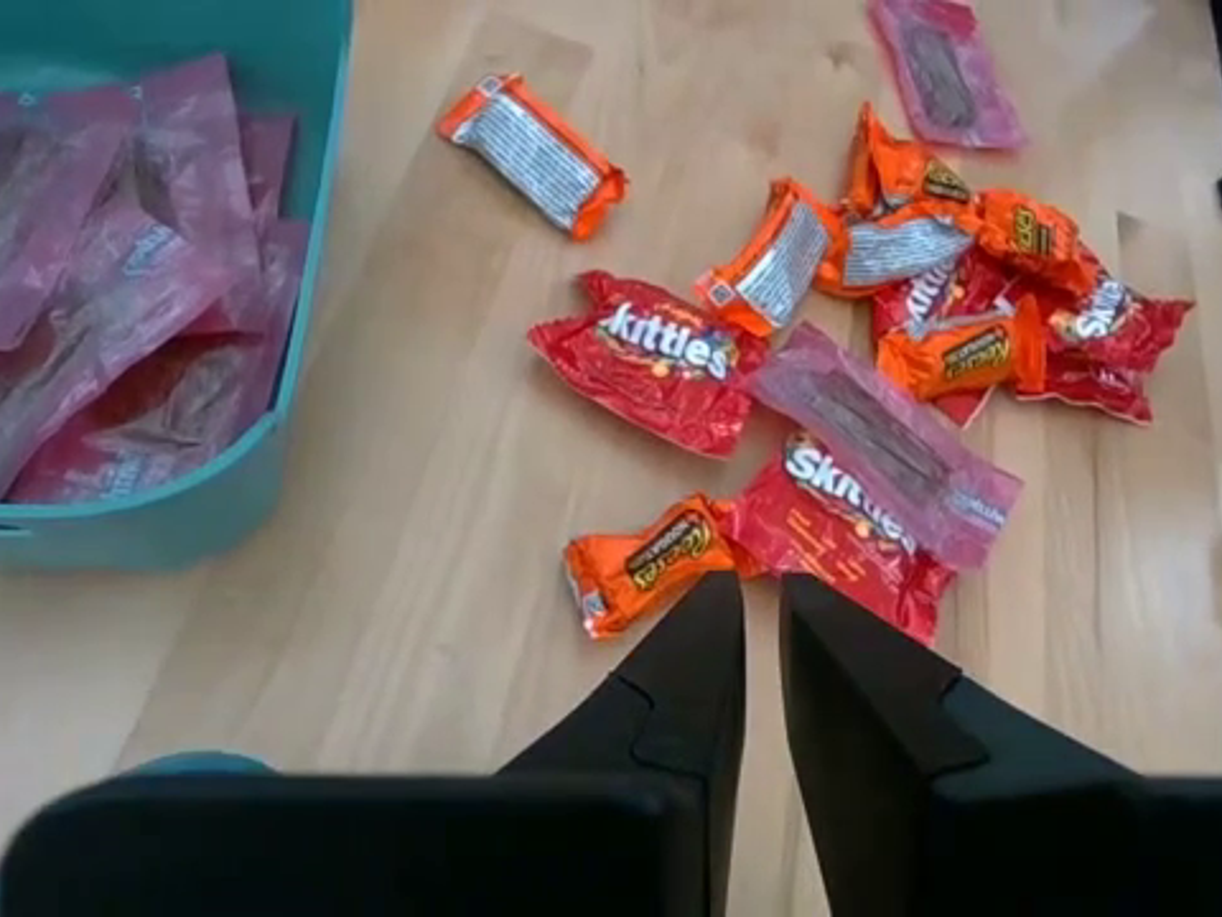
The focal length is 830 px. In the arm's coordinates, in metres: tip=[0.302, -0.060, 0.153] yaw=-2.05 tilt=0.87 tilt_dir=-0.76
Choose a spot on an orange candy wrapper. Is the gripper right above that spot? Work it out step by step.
Orange candy wrapper: at (630, 571)
Spot straight below the gripper: (569, 763)
Error right in the picture ≈ 0.012 m
Error up in the picture ≈ 0.056 m
Picture right, in the arm's axes = (cos(yaw), sin(yaw)) = (cos(-2.05), sin(-2.05)) = (-0.461, -0.887)
Picture up, in the arm's axes = (-sin(yaw), cos(yaw)) = (0.887, -0.461)
Move = error right × picture right + error up × picture up = 0.012 × (-0.461, -0.887) + 0.056 × (0.887, -0.461) = (0.044, -0.036) m
Goal = tip + move = (0.302, -0.060) + (0.044, -0.036) = (0.346, -0.096) m
Length of the move = √(0.044² + (-0.036)²) = 0.057 m
Lined up (within 0.02 m)? 0.057 ≥ 0.02, so no
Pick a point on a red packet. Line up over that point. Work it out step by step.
Red packet: at (647, 355)
Spot straight below the gripper: (569, 763)
Error right in the picture ≈ 0.017 m
Error up in the picture ≈ 0.141 m
Picture right, in the arm's axes = (cos(yaw), sin(yaw)) = (cos(-2.05), sin(-2.05)) = (-0.461, -0.887)
Picture up, in the arm's axes = (-sin(yaw), cos(yaw)) = (0.887, -0.461)
Move = error right × picture right + error up × picture up = 0.017 × (-0.461, -0.887) + 0.141 × (0.887, -0.461) = (0.117, -0.080) m
Goal = tip + move = (0.302, -0.060) + (0.117, -0.080) = (0.419, -0.140) m
Length of the move = √(0.117² + (-0.080)²) = 0.142 m
Lined up before moving (within 0.02 m)? 0.142 ≥ 0.02, so no
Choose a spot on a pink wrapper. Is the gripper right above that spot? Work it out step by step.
Pink wrapper: at (935, 485)
Spot straight below the gripper: (569, 763)
Error right in the picture ≈ 0.132 m
Error up in the picture ≈ 0.104 m
Picture right, in the arm's axes = (cos(yaw), sin(yaw)) = (cos(-2.05), sin(-2.05)) = (-0.461, -0.887)
Picture up, in the arm's axes = (-sin(yaw), cos(yaw)) = (0.887, -0.461)
Move = error right × picture right + error up × picture up = 0.132 × (-0.461, -0.887) + 0.104 × (0.887, -0.461) = (0.031, -0.165) m
Goal = tip + move = (0.302, -0.060) + (0.031, -0.165) = (0.333, -0.225) m
Length of the move = √(0.031² + (-0.165)²) = 0.168 m
Lined up (within 0.02 m)? 0.168 ≥ 0.02, so no
